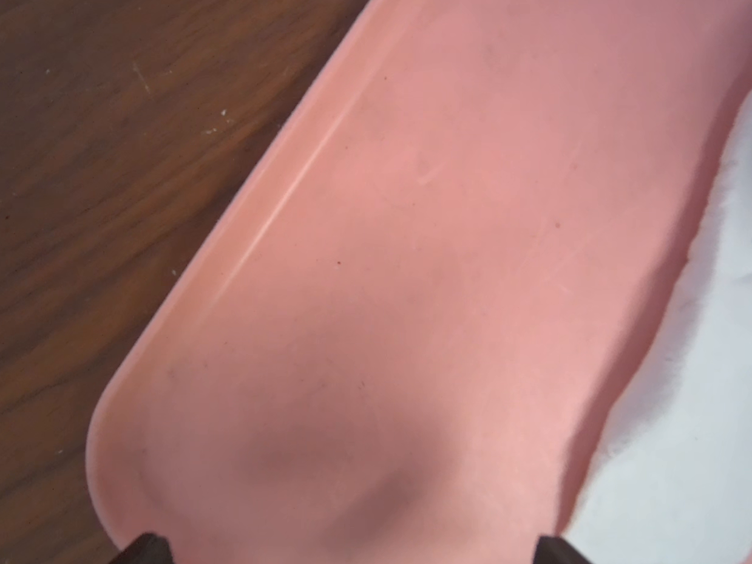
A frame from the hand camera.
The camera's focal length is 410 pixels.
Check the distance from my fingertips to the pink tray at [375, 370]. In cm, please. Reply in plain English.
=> The pink tray sits 4.3 centimetres from the gripper's fingertips.
